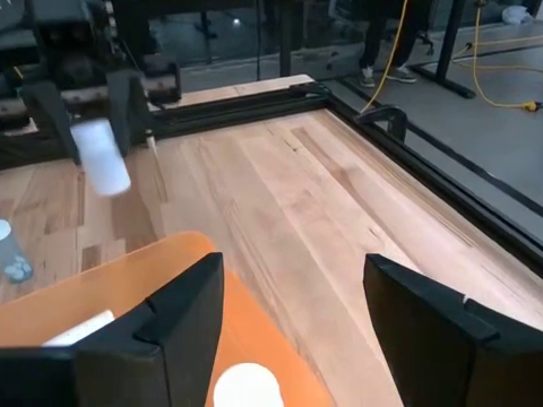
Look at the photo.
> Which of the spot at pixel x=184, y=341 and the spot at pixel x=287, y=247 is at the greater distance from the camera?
The spot at pixel x=287, y=247
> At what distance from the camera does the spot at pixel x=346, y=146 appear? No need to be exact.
55 cm
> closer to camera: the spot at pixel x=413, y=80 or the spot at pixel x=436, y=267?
The spot at pixel x=436, y=267
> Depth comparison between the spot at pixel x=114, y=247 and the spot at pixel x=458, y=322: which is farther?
The spot at pixel x=114, y=247
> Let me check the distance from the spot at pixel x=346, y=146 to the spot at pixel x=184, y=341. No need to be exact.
51 cm
